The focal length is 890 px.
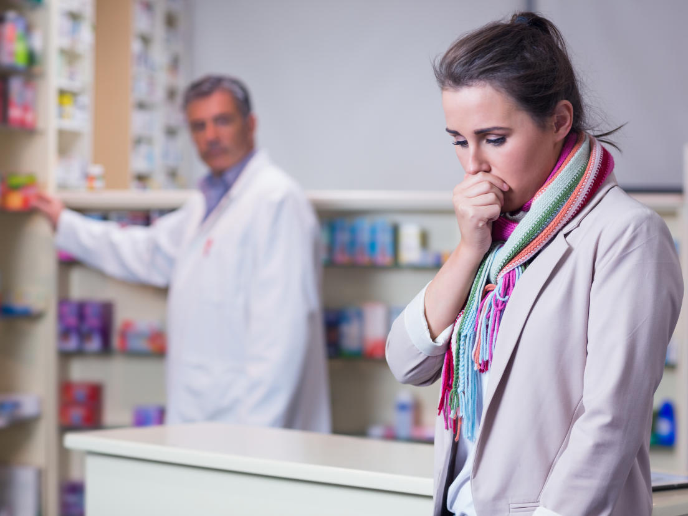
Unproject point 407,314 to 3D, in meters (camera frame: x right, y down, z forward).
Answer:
(0.10, 0.09, 1.45)

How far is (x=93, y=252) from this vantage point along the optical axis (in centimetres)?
377

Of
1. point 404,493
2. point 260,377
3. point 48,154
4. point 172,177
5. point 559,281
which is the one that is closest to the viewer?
point 559,281

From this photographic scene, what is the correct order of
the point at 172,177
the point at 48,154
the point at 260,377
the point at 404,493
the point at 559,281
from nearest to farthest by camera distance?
the point at 559,281 → the point at 404,493 → the point at 260,377 → the point at 48,154 → the point at 172,177

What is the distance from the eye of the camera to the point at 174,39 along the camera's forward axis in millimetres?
6936

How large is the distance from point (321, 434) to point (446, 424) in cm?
75

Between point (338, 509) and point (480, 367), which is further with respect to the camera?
point (338, 509)

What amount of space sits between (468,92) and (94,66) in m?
5.13

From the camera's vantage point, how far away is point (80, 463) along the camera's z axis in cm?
410

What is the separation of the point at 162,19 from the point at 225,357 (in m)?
4.06

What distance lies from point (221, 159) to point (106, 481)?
1.65 metres

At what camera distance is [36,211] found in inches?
155

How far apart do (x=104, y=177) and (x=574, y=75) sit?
4.80 metres

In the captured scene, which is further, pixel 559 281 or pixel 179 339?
pixel 179 339

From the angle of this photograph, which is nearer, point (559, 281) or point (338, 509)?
point (559, 281)

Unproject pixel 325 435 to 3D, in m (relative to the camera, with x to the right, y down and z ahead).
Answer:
(-0.04, 0.42, 2.11)

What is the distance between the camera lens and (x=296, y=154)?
7.03 meters

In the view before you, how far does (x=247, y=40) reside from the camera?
7.18m

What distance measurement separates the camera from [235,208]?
3.39 m

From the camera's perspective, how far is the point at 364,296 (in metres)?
3.87

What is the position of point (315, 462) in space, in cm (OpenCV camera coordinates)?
(-6, 41, 177)

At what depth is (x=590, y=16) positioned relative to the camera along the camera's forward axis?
20.9 feet

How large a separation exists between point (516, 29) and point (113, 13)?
5.18 m
